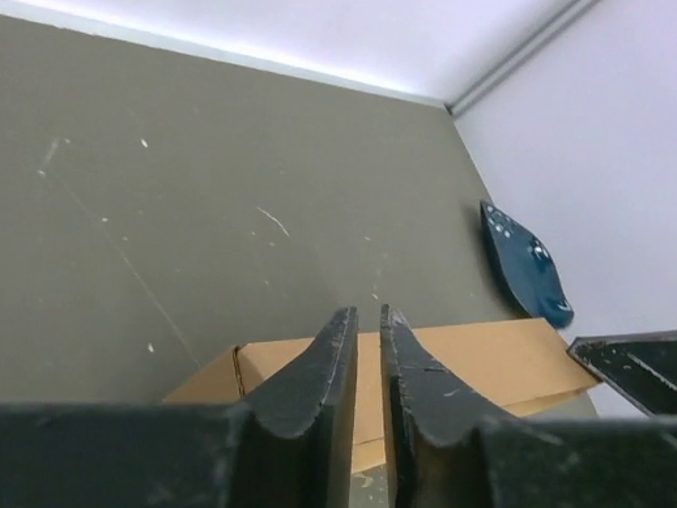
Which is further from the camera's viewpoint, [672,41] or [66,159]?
[672,41]

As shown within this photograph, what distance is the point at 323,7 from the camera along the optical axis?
59.1 centimetres

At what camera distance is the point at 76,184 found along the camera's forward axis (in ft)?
1.312

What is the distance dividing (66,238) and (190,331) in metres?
0.111

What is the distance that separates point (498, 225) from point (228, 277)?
0.438m

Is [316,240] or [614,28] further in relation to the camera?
[614,28]

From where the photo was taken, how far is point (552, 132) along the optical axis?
31.13 inches

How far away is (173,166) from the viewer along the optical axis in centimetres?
46.3

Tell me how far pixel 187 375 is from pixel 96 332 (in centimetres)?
7.1

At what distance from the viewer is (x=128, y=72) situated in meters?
0.481

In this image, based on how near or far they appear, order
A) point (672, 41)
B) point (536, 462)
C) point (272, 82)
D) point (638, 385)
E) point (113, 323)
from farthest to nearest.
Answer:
1. point (672, 41)
2. point (272, 82)
3. point (113, 323)
4. point (638, 385)
5. point (536, 462)

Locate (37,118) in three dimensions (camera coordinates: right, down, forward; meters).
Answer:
(-0.234, -0.106, 0.406)

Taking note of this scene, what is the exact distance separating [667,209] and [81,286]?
0.711 metres

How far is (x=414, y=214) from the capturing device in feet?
2.161

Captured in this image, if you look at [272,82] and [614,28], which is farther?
[614,28]

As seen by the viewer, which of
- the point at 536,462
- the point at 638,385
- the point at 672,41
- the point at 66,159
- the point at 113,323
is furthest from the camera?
the point at 672,41

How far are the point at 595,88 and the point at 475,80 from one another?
203 mm

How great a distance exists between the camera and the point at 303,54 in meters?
0.648

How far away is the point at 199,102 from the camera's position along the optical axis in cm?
51.8

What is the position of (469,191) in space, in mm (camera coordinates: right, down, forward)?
(203, -97, 780)

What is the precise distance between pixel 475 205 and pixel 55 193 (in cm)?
56.6

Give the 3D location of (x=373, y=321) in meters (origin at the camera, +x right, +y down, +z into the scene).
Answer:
(0.036, 0.070, 0.526)

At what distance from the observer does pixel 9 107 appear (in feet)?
1.298
